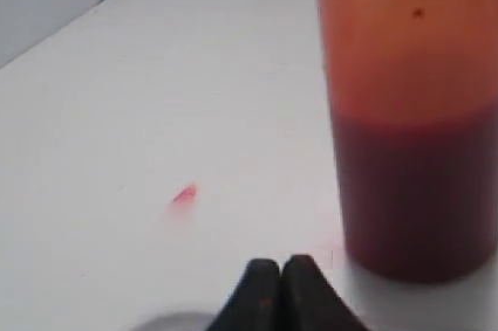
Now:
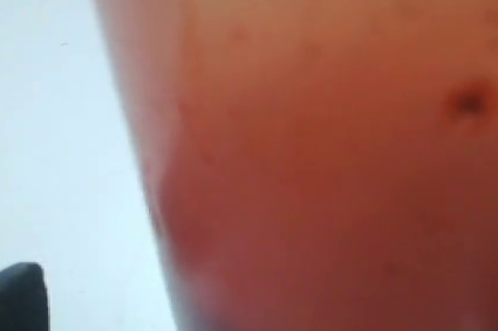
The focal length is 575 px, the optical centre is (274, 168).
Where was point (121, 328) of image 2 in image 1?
[275, 218]
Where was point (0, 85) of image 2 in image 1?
[185, 122]
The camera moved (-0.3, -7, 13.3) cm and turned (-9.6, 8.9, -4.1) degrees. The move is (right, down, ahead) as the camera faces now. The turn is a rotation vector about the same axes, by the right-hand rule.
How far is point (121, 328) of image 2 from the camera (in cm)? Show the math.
Same point in image 1: (275, 218)
Lens distortion: small
With the camera's turn undone = (275, 218) rotated by (9.6, -8.9, 4.1) degrees = (185, 118)
Parallax in y = 118 - 328 = -210 px
Pixels from centre = 118 - 168 = -50 px
Depth = (focal length * move down - pixels from centre * move ahead) / parallax = (575 * (-7) - (-50) * 13.3) / (-210) = (-4025 - (-665)) / (-210) = -3360 / (-210) = 16.0 cm
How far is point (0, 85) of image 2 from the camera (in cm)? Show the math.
Same point in image 1: (185, 122)
Lens distortion: small
With the camera's turn undone = (185, 122) rotated by (9.6, -8.9, 4.1) degrees = (94, 9)
Parallax in x = 94 - 0 = 94 px
Pixels from centre = 94 - 274 = -180 px
Depth = (focal length * move right - pixels from centre * move ahead) / parallax = (575 * (-0.3) - (-180) * 13.3) / 94 = (-172.5 - (-2394)) / 94 = 2221.5 / 94 = 23.6 cm
